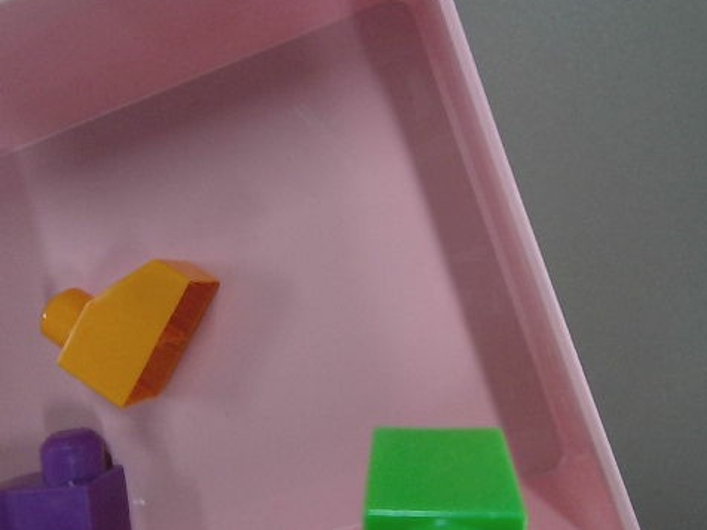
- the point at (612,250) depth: 291 mm.
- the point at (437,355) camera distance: 304 mm.
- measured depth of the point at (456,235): 303 mm.
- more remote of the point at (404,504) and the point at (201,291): The point at (201,291).
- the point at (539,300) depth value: 201 mm.
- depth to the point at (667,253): 287 mm.
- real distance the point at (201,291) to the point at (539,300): 166 mm.
